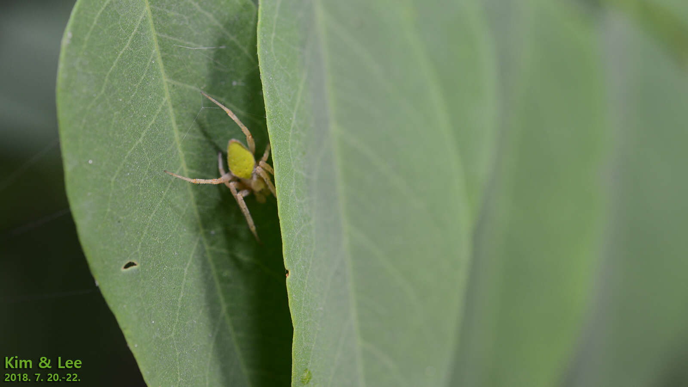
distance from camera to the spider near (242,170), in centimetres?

5.7 cm

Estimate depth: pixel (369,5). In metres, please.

0.062 m

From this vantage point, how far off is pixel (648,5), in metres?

0.067 m

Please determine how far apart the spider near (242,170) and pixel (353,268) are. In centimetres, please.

1.4 cm

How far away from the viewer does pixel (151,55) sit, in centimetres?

4.7 cm

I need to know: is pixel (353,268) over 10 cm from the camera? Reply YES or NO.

NO

